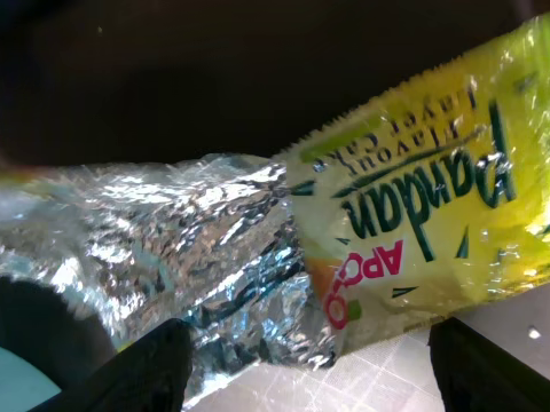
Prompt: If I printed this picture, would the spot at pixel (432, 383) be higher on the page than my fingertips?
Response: no

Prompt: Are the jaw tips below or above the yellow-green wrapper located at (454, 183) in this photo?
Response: below

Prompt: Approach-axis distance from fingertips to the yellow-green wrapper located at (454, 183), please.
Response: roughly 7 mm

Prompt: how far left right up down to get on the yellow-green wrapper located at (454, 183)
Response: right 34 mm and up 40 mm

